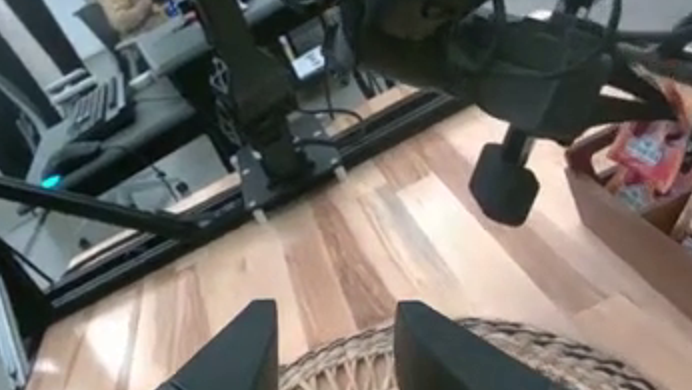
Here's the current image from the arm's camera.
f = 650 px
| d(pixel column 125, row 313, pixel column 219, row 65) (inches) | 11.8 |
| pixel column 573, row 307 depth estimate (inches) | 17.7 |
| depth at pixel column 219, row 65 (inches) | 27.6 |
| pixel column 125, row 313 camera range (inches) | 28.3 |
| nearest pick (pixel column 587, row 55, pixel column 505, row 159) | pixel column 587, row 55 |
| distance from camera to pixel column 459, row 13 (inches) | 13.5 |
